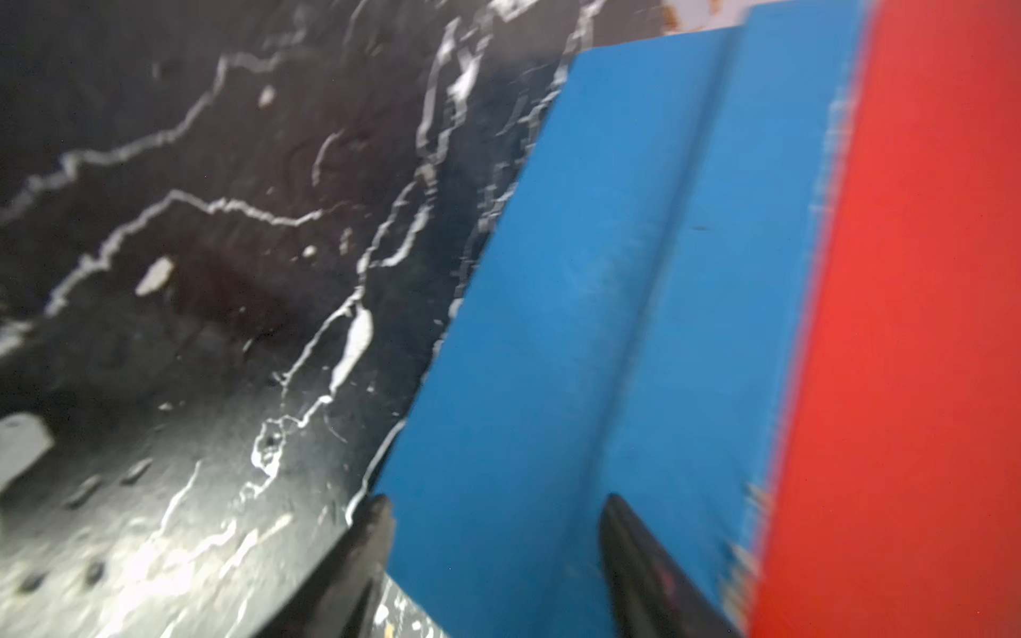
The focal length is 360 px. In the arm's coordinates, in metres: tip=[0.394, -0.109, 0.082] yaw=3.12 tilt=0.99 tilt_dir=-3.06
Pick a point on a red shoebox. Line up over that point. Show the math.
Red shoebox: at (911, 332)
Spot straight below the gripper: (353, 424)
Error right in the image: about 0.063 m
Error up in the image: about 0.045 m
Image right, in the arm's axes = (cos(yaw), sin(yaw)) = (cos(3.12), sin(3.12)) = (-1.000, 0.022)
Image up, in the arm's axes = (-sin(yaw), cos(yaw)) = (-0.022, -1.000)
Move = error right * image right + error up * image up = 0.063 * (-1.000, 0.022) + 0.045 * (-0.022, -1.000) = (-0.064, -0.044) m
Target = tip + move = (0.394, -0.109) + (-0.064, -0.044) = (0.330, -0.153) m
Distance to move = sqrt((-0.064)^2 + (-0.044)^2) = 0.078 m
Lined up before the move (within 0.02 m)? 0.078 >= 0.02, so no
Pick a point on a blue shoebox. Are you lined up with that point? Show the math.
Blue shoebox: at (607, 276)
Spot straight below the gripper: (353, 424)
Error right in the image: about 0.066 m
Error up in the image: about 0.045 m
Image right, in the arm's axes = (cos(yaw), sin(yaw)) = (cos(3.12), sin(3.12)) = (-1.000, 0.022)
Image up, in the arm's axes = (-sin(yaw), cos(yaw)) = (-0.022, -1.000)
Move = error right * image right + error up * image up = 0.066 * (-1.000, 0.022) + 0.045 * (-0.022, -1.000) = (-0.067, -0.044) m
Target = tip + move = (0.394, -0.109) + (-0.067, -0.044) = (0.327, -0.153) m
Distance to move = sqrt((-0.067)^2 + (-0.044)^2) = 0.080 m
Lined up (within 0.02 m)? 0.080 >= 0.02, so no
